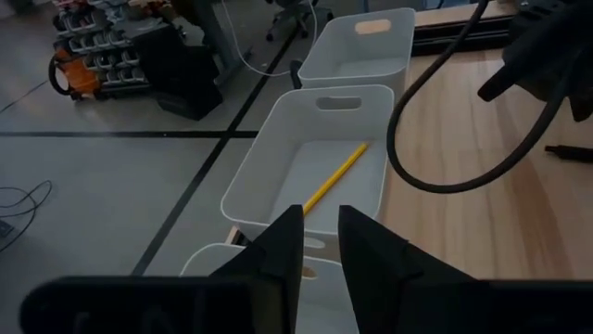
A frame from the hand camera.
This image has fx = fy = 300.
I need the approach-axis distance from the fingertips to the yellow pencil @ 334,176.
23.3 cm
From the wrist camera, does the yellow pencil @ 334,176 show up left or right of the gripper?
Right
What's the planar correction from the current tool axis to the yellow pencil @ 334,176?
3.2 cm to the right; 7.3 cm down
